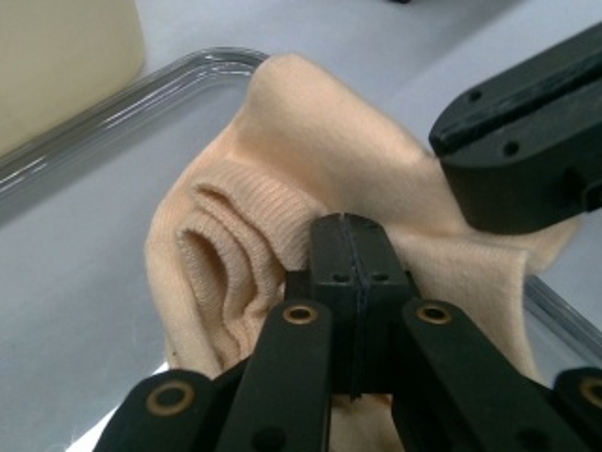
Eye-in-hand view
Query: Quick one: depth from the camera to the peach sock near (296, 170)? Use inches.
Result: 3.6 in
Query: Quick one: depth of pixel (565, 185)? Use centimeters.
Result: 7.1 cm
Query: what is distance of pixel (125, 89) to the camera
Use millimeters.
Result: 149 mm
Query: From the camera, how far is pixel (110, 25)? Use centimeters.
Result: 12.7 cm
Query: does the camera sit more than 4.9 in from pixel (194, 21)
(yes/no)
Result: yes
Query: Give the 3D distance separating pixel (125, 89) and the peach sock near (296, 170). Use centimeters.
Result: 9.4 cm
